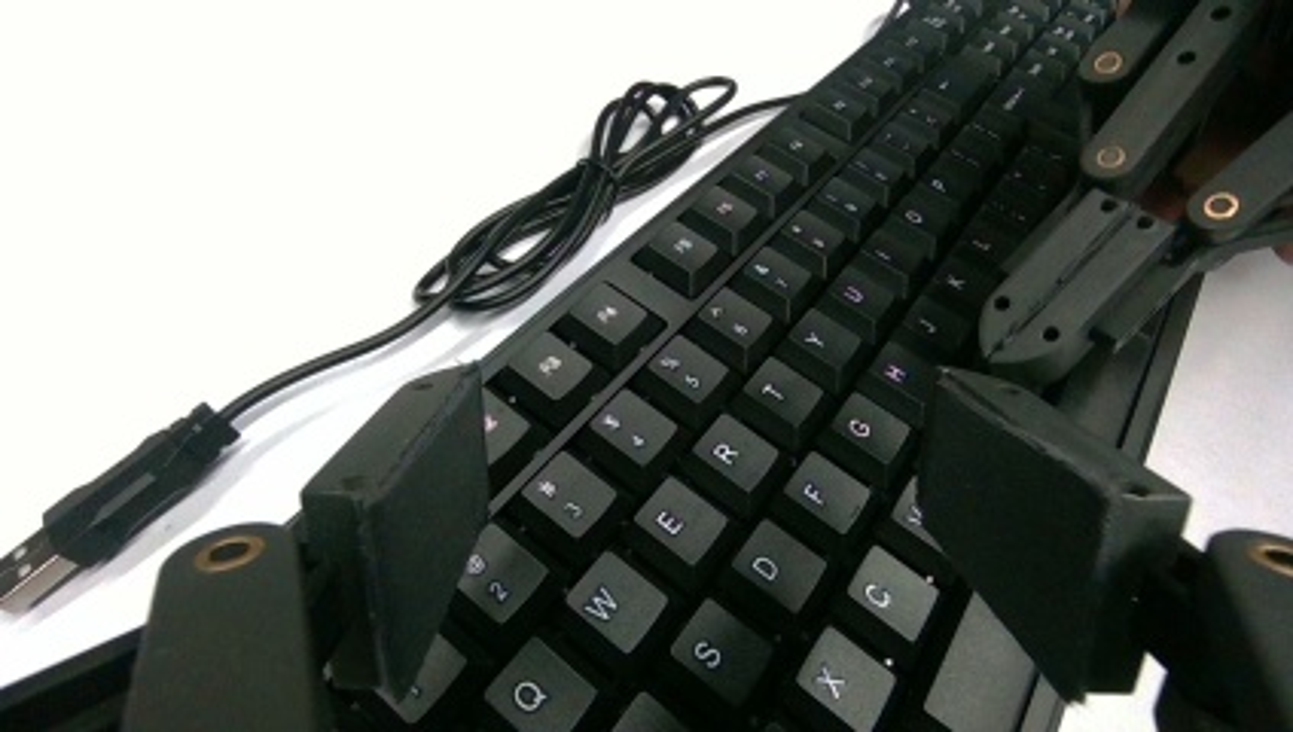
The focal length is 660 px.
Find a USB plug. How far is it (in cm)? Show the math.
Location: (105, 510)
Edges: (90, 482), (130, 535)
Apparent size = sqrt((130 - 90)^2 + (535 - 482)^2) = 66 px
Actual size: about 1.3 cm
Depth = focal length * actual size / apparent size = 660 * 1.3 / 66 = 13.0 cm
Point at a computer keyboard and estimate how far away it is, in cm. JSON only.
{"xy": [712, 587], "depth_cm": 12.2}
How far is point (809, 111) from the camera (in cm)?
21.0
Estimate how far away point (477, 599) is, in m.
0.112
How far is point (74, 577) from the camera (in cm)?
12.7
